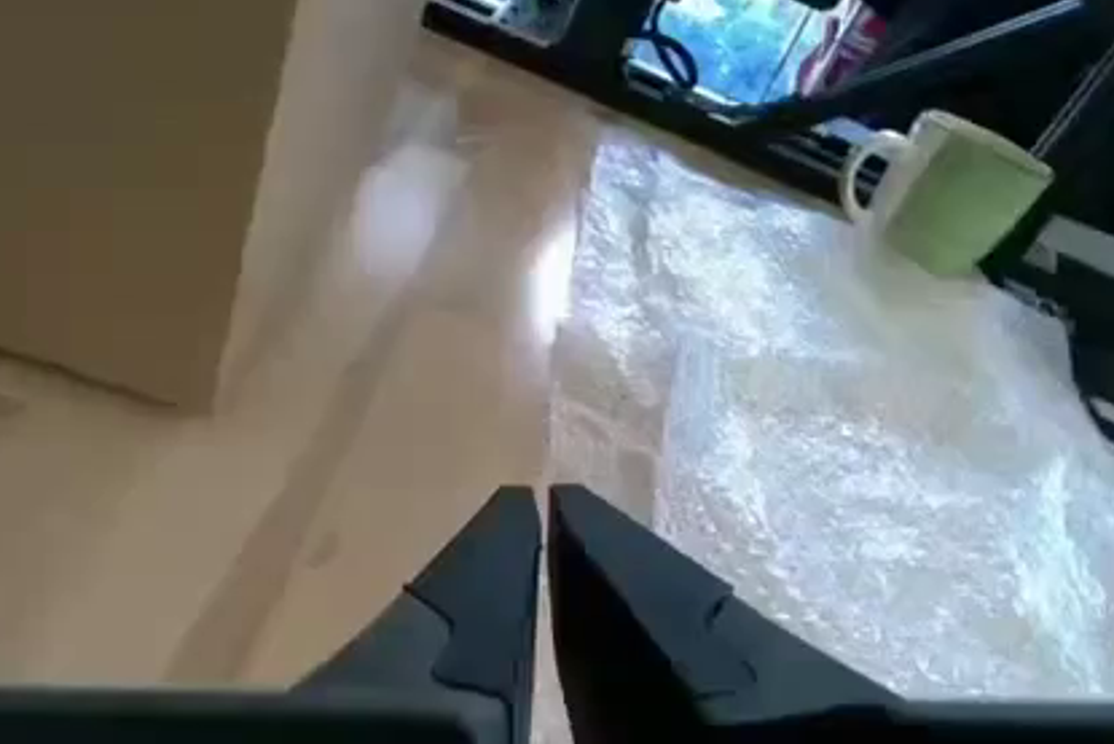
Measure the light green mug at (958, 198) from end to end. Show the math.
Real span ≈ 10.6 cm
Opposite edges: (868, 141), (1008, 231)
Span in pixels = √((1008 - 868)² + (231 - 141)²) = 166 px
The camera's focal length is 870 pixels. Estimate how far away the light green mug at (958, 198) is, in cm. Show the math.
Depth = focal length × real span / span in pixels = 870 × 10.6 / 166 = 55.6 cm
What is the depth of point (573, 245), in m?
0.430
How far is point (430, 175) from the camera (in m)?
0.436
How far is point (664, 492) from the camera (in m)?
0.311
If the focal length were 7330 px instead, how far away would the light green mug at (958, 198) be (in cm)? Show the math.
Depth = focal length × real span / span in pixels = 7330 × 10.6 / 166 = 468.1 cm
